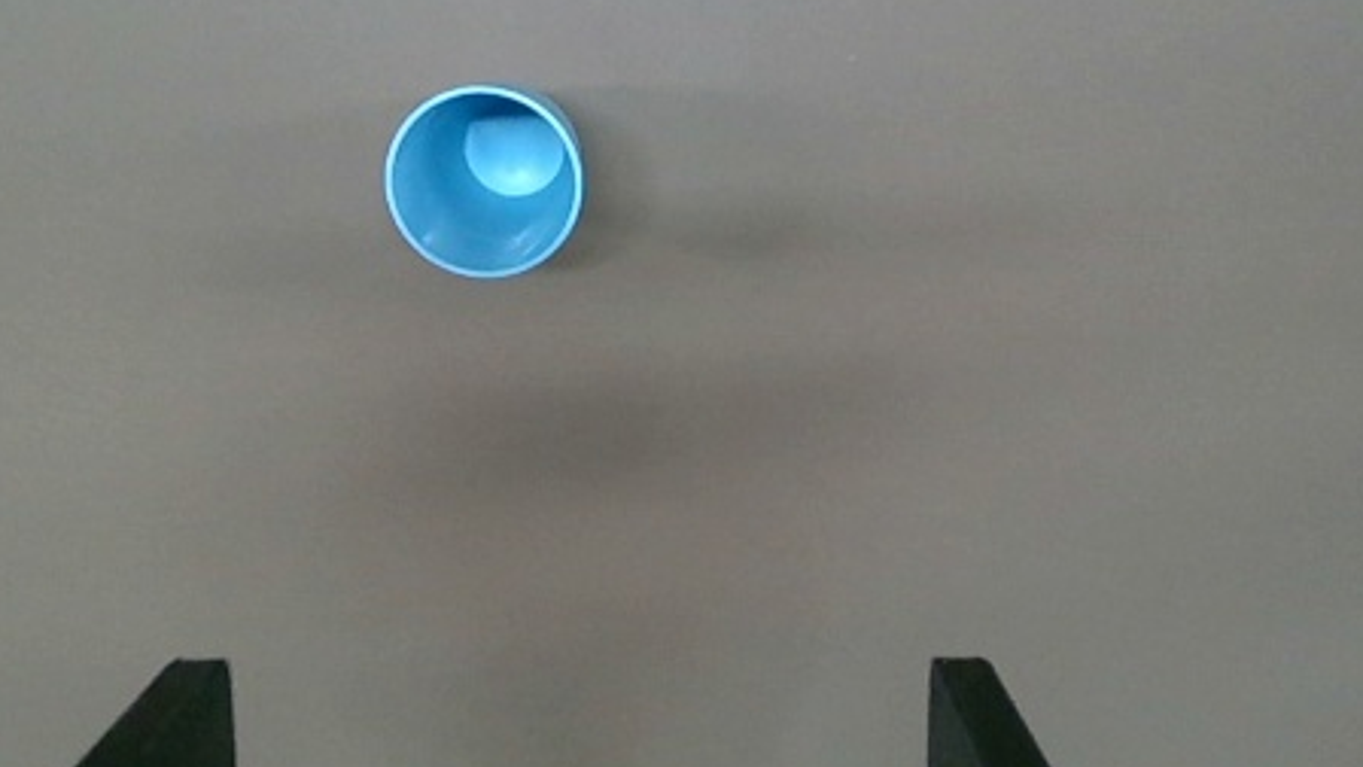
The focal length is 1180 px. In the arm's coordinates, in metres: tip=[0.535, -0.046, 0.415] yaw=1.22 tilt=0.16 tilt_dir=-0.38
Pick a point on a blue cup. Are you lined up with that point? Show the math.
Blue cup: pixel (485, 162)
Going straight down, the gripper lands at: (642, 156)
Offset right in the picture: about -0.075 m
Offset up in the picture: about -0.001 m
Picture right, in the arm's axes = (cos(yaw), sin(yaw)) = (cos(1.22), sin(1.22)) = (0.344, 0.939)
Picture up, in the arm's axes = (-sin(yaw), cos(yaw)) = (-0.939, 0.344)
Move = offset right * picture right + offset up * picture up = -0.075 * (0.344, 0.939) + (-0.001) * (-0.939, 0.344) = (-0.025, -0.071) m
New position = tip + move = (0.535, -0.046) + (-0.025, -0.071) = (0.510, -0.117) m
Distance to move = sqrt((-0.025)^2 + (-0.071)^2) = 0.075 m
Lined up (within 0.02 m)? 0.075 >= 0.02, so no
